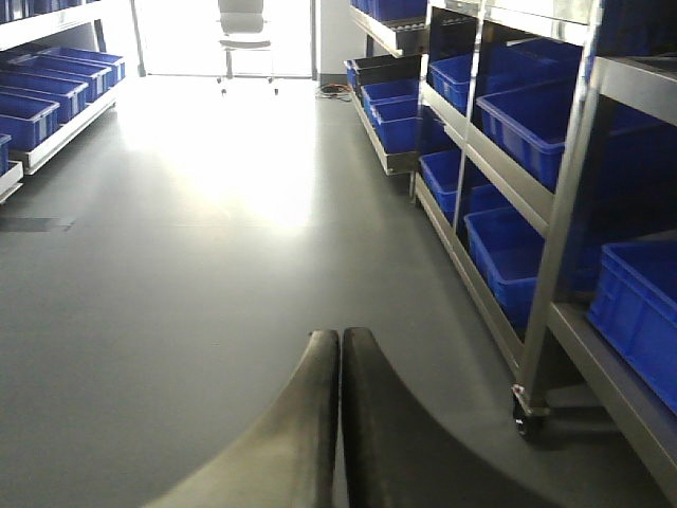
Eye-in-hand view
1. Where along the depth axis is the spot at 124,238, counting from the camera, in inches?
85.0 in
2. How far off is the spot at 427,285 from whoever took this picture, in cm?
186.7 cm
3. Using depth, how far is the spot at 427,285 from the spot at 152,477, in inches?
42.4 in
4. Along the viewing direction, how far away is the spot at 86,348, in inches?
60.6 in
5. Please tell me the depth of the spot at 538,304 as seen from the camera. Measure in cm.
115.2 cm
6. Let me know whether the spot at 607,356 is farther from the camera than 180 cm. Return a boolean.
false
